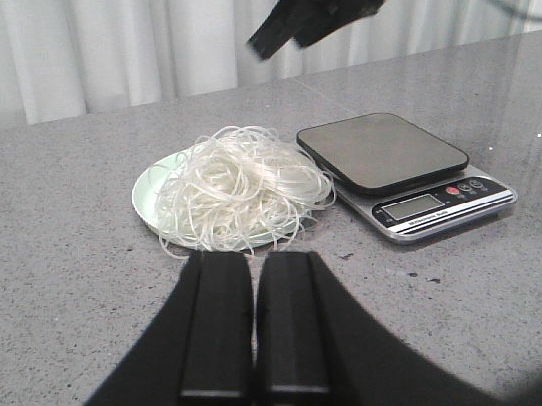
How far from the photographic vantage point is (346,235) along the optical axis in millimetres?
451

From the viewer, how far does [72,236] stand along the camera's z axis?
1.489 feet

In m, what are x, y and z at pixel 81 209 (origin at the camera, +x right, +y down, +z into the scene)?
(-0.191, 0.007, 0.490)

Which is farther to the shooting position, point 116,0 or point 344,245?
point 116,0

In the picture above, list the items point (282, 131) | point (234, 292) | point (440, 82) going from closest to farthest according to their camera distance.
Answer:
point (234, 292), point (282, 131), point (440, 82)

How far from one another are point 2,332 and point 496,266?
1.269ft

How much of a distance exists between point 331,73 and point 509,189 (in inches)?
17.96

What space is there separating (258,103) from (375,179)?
0.327 meters

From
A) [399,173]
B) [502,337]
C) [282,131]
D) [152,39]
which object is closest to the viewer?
[502,337]

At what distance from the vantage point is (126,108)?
0.723 meters

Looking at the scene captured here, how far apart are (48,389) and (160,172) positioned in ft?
0.849

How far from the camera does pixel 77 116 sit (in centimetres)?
69.8

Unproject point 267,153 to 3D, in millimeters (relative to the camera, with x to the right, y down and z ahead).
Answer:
(-4, -45, 439)

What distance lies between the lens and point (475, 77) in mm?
816

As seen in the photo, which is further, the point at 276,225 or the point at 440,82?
the point at 440,82

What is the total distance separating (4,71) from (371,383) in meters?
0.726

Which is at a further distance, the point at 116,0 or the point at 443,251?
the point at 116,0

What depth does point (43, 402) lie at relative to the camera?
31.1 centimetres

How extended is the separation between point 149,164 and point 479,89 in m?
0.524

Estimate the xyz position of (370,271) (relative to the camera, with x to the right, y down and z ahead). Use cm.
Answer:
(8.2, 5.6, 41.1)

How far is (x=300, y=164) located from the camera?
1.485 feet

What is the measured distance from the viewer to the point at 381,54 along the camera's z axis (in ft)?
3.053

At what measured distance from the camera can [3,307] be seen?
37.9 cm
